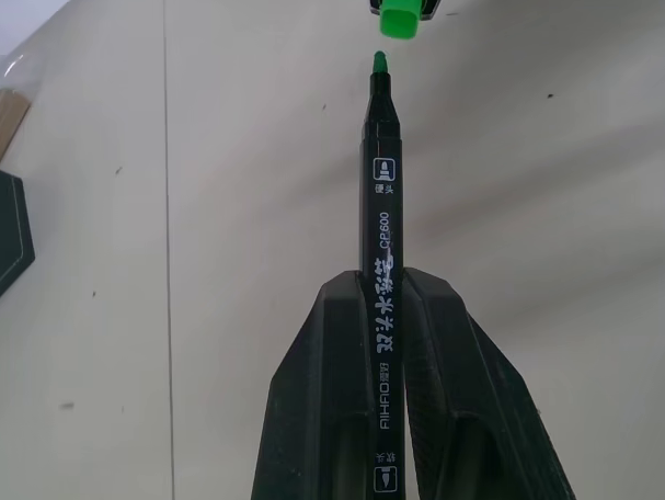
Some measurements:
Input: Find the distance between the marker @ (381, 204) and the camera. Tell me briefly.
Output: Relative to the camera, the marker @ (381, 204) sits at a depth of 97 millimetres.
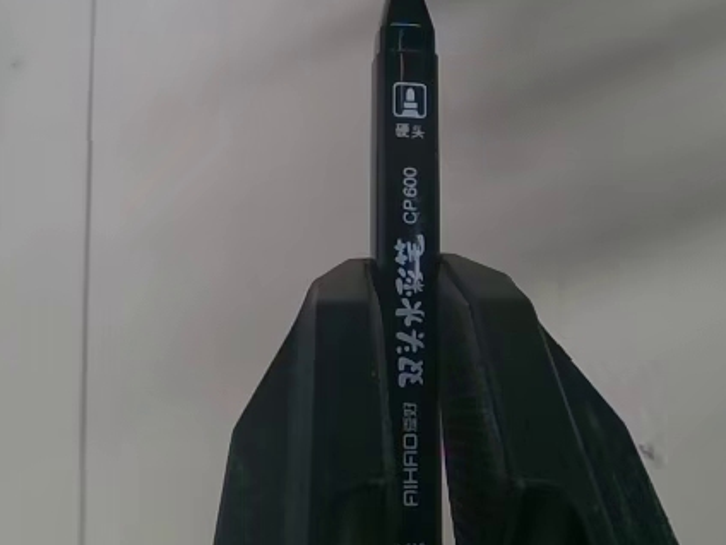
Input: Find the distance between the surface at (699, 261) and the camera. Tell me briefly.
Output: Relative to the camera, the surface at (699, 261) sits at a depth of 155 millimetres.
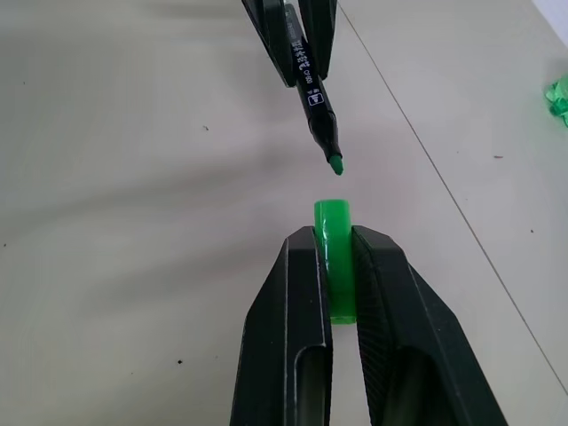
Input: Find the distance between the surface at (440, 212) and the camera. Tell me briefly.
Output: Relative to the camera, the surface at (440, 212) sits at a depth of 254 millimetres.
